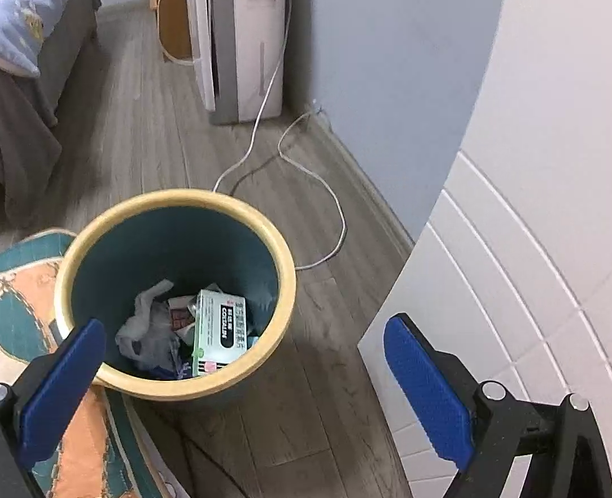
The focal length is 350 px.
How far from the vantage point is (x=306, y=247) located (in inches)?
28.55

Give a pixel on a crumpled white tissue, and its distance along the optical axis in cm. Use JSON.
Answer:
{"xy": [145, 324], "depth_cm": 45.9}

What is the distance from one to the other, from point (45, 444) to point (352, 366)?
0.560 m

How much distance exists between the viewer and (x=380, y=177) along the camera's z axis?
72.8cm

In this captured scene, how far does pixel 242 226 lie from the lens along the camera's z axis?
411mm

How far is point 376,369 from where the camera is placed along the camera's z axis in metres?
0.525

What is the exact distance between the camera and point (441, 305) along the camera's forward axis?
1.136ft

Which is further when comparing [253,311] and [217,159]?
[217,159]

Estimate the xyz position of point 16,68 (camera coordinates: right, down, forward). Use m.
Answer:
(-0.637, -0.408, 0.497)

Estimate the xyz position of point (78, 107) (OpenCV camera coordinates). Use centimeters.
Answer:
(-85.1, -53.9, 103.5)

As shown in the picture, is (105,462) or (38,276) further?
(38,276)

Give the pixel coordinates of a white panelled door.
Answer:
(560, 251)

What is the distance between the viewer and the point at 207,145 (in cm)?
92.0

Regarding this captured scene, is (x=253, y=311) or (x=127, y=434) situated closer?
(x=127, y=434)

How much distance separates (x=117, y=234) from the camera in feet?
1.266

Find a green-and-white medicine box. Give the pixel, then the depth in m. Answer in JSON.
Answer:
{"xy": [222, 330], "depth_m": 0.465}

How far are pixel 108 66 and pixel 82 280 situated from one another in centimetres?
147.9

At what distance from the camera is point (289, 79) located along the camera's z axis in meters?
1.038

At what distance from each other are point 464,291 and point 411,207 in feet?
1.206

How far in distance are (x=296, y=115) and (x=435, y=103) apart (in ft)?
2.015
